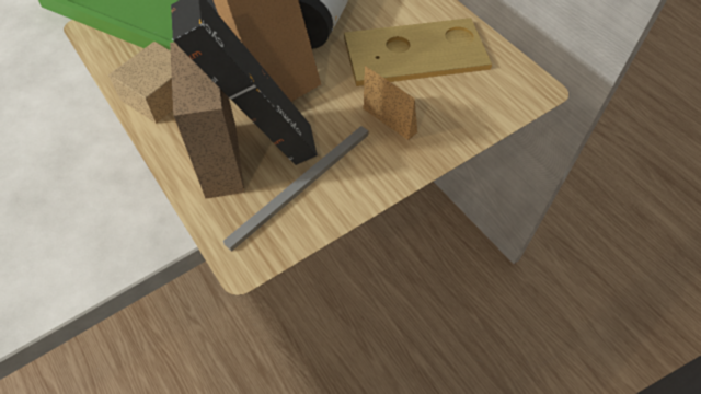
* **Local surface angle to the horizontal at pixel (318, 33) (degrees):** 90
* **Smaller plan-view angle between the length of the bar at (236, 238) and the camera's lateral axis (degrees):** 47
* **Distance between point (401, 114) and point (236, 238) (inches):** 8.1
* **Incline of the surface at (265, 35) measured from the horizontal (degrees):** 70
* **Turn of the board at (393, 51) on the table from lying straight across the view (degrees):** 10
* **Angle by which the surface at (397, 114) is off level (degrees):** 90
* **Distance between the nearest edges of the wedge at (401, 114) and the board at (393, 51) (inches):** 1.0
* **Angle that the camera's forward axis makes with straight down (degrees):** 33
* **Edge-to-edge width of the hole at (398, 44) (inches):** 1.1
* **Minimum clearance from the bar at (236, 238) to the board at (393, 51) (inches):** 2.5
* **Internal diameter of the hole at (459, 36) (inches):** 1.3
